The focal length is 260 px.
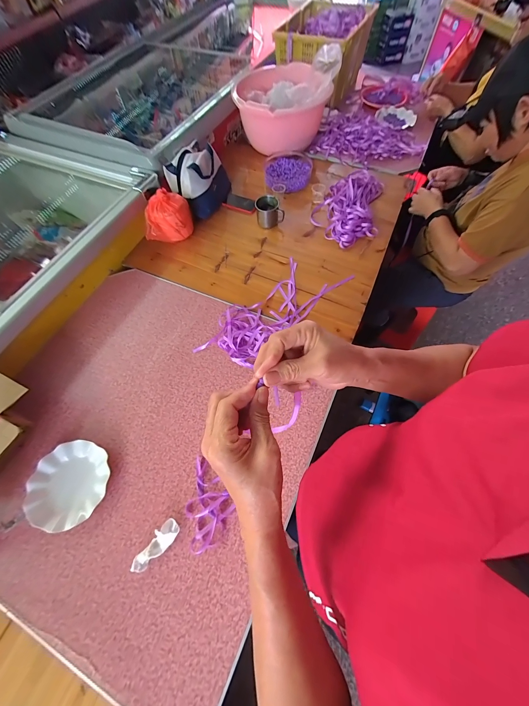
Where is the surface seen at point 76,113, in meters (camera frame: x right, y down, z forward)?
(-0.911, -1.157, 1.244)

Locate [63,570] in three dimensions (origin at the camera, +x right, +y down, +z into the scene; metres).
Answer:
(-0.417, 0.450, 0.532)

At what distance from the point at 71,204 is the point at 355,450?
147.7 centimetres

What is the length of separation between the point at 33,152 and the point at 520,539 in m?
1.649

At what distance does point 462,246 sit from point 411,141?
2.043 ft

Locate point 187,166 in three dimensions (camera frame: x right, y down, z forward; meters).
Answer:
(-0.254, -0.614, 0.847)

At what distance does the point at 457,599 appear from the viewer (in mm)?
149

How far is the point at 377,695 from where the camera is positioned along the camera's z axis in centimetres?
15.2

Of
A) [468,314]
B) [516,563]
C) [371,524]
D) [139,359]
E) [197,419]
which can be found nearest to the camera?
[516,563]

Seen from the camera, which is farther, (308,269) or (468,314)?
(468,314)

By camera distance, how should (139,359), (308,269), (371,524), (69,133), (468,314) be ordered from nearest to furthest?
(371,524)
(139,359)
(308,269)
(69,133)
(468,314)

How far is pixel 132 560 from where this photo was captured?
53.7 centimetres

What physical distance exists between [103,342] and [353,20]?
5.773 ft

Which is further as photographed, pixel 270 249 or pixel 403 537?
pixel 270 249

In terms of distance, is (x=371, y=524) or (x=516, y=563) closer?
(x=516, y=563)

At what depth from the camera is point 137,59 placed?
1.430 meters

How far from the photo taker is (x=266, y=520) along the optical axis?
23.6 cm

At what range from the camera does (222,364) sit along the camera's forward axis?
72.6 centimetres

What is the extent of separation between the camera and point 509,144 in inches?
26.15

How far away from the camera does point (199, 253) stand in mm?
911

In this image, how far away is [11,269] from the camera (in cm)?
110.3

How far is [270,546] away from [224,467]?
8.6 centimetres

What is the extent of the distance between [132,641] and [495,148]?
1.413m
